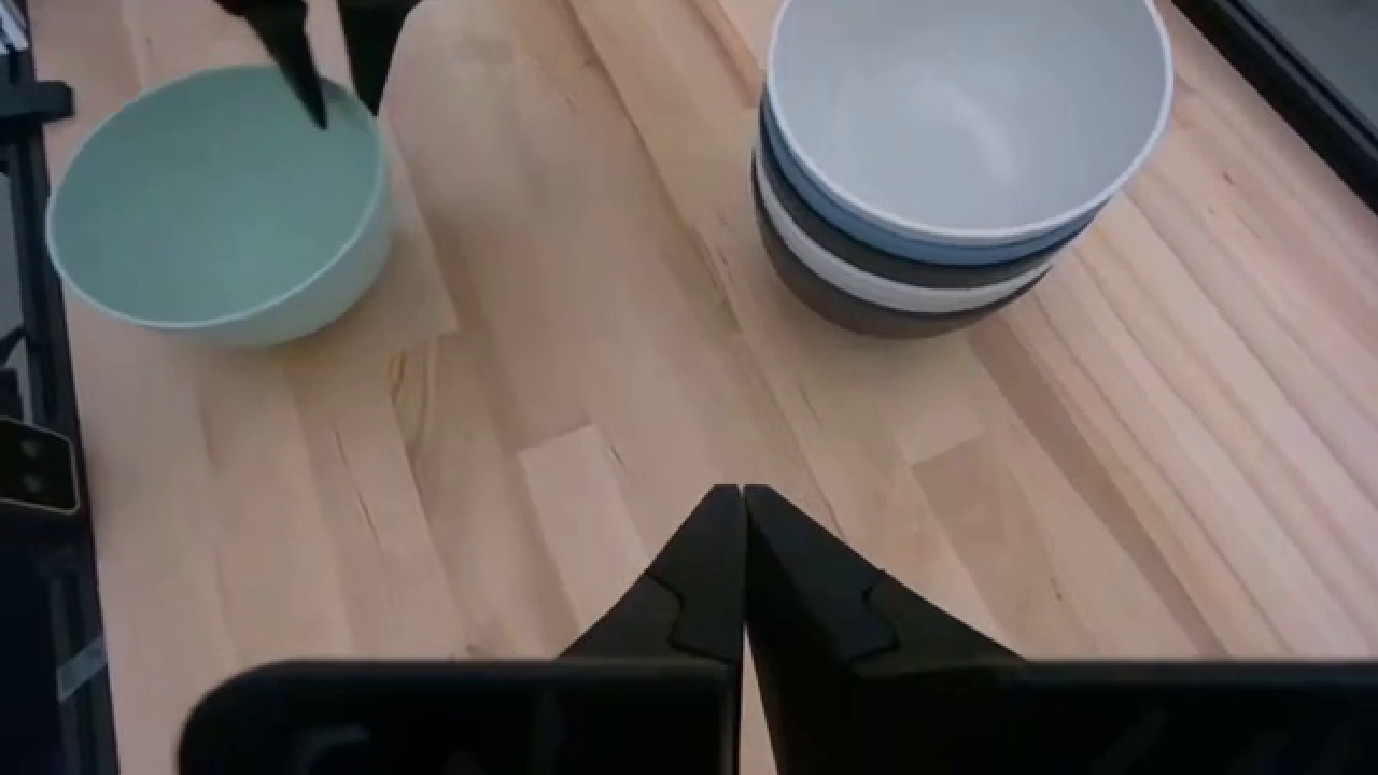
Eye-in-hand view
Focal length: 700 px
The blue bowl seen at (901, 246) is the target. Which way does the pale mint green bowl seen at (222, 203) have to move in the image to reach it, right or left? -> right
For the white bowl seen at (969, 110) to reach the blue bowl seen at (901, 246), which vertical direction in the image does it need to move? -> down
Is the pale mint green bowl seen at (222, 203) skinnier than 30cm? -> yes
